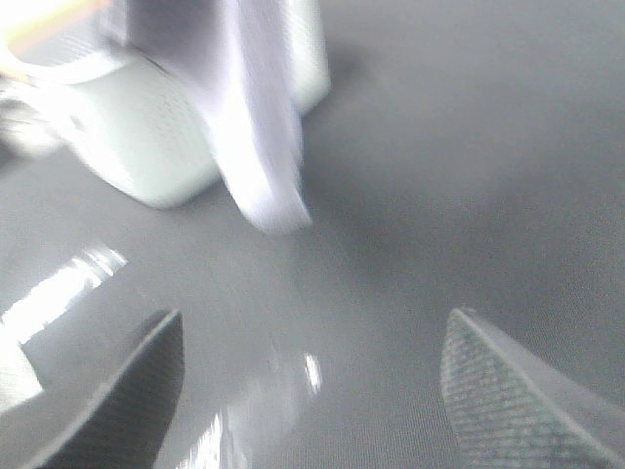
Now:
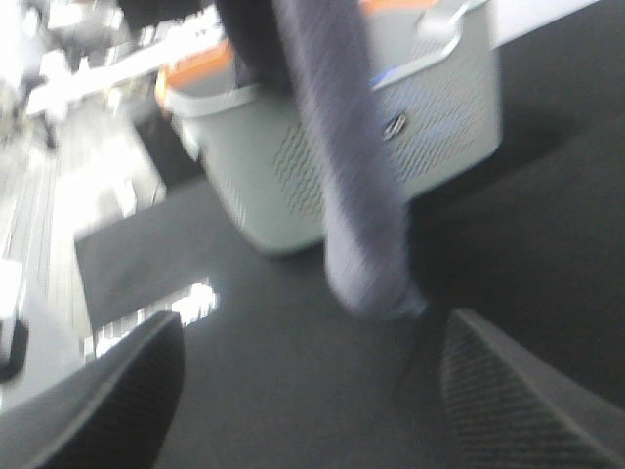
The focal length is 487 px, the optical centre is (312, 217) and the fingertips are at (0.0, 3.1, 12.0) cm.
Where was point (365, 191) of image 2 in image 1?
[275, 126]
